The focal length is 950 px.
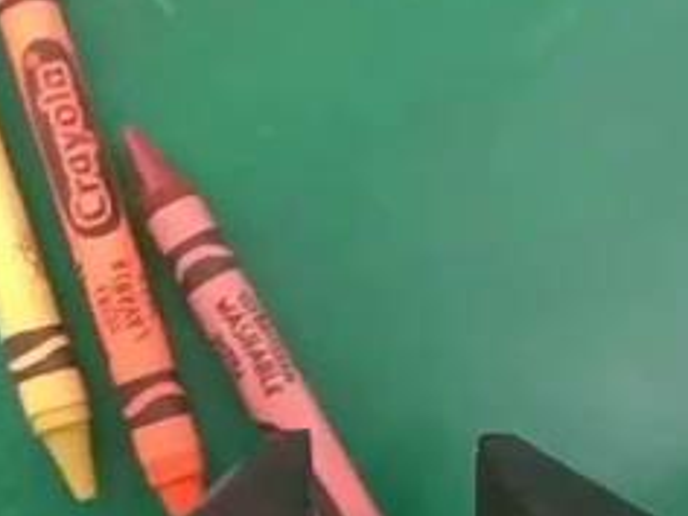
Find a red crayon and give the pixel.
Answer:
(281,409)

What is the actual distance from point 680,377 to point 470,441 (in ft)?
0.099

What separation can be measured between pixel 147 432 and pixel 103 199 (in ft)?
0.104

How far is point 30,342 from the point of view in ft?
0.402

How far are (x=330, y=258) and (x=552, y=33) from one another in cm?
4.5

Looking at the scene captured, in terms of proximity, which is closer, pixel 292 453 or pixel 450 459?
pixel 292 453

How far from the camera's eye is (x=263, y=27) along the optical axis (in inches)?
5.42

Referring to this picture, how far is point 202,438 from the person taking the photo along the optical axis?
0.128 meters

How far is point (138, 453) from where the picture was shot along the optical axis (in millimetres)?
121

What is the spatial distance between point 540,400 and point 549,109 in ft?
0.135

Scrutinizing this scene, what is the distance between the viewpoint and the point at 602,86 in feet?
0.448

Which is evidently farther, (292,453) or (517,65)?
(517,65)

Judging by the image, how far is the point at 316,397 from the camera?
0.130 meters

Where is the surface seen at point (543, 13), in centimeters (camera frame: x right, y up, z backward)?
(2.8, 3.5, -13.8)

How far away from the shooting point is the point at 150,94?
136mm

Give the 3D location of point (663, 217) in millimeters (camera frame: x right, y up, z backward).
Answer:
(44, 6, -134)

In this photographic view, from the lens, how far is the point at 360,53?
0.137 metres
